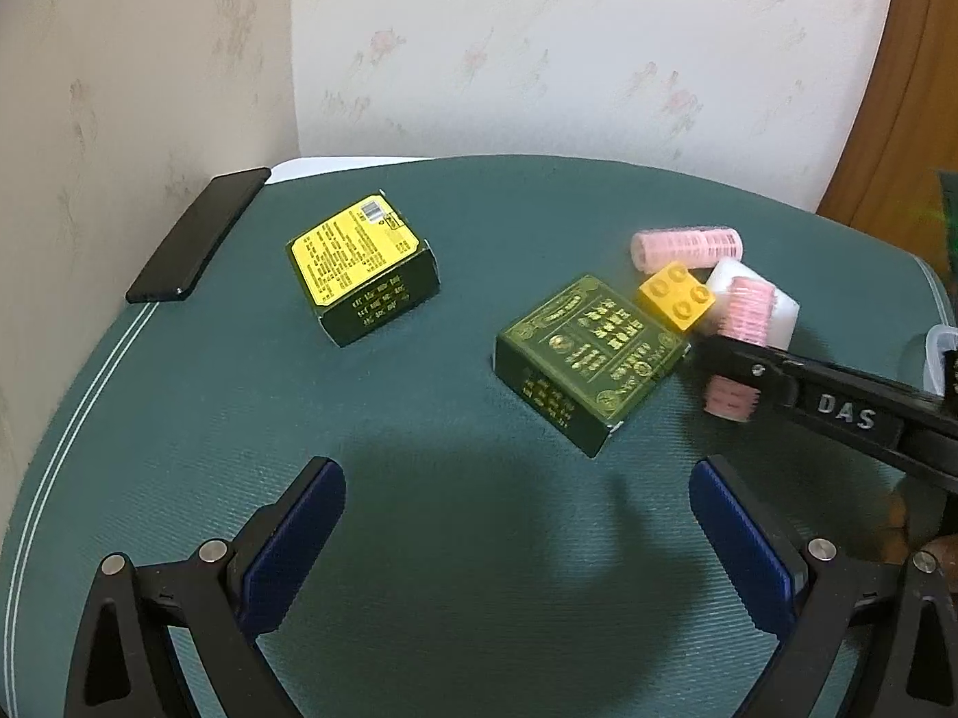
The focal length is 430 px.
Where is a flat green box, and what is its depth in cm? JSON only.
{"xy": [590, 360], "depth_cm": 17.6}
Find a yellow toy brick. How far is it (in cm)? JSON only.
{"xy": [677, 296], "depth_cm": 20.0}
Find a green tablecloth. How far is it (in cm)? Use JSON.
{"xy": [449, 541], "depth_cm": 15.7}
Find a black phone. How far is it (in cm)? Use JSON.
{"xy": [199, 233], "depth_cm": 25.5}
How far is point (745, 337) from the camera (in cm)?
18.6
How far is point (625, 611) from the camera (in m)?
0.14
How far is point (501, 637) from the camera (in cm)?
13.2
